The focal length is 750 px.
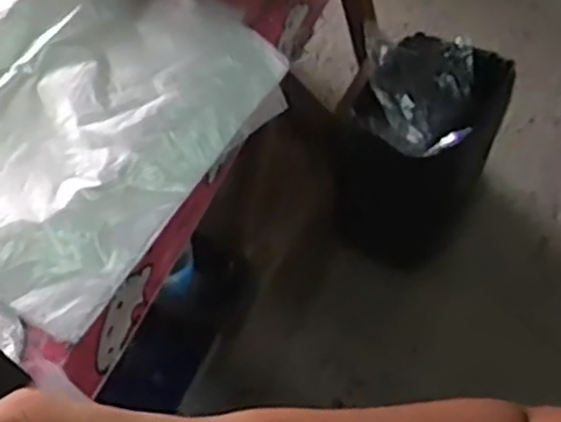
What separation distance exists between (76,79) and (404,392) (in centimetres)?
89.2

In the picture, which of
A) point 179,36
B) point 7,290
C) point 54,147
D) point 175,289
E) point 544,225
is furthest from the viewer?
point 544,225

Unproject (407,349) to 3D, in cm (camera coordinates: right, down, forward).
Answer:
(22.3, 24.3, 135.0)

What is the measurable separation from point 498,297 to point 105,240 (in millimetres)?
1053

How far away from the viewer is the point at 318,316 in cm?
129.5

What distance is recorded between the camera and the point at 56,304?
514 mm

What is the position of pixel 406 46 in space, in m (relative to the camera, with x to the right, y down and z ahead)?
(0.229, -0.301, 1.406)

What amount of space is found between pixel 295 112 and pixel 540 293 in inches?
22.53

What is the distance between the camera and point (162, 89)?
24.41 inches

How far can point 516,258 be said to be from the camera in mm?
1430

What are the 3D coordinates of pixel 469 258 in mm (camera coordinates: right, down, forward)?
(345, 87, 1416)

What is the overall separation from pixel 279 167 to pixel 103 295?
730 mm

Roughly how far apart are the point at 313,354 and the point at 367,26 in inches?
22.58

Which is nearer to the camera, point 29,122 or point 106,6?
point 29,122

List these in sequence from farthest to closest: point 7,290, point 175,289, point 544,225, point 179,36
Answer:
point 544,225 → point 175,289 → point 179,36 → point 7,290

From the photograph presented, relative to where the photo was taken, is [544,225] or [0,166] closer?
[0,166]

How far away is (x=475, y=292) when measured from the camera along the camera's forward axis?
1.452m

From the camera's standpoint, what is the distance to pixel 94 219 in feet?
1.811

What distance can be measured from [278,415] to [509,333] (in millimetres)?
1225

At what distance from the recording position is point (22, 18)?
2.131 feet

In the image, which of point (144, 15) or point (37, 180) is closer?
point (37, 180)

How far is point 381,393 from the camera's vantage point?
4.218 ft

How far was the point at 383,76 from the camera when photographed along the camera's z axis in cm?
126.5
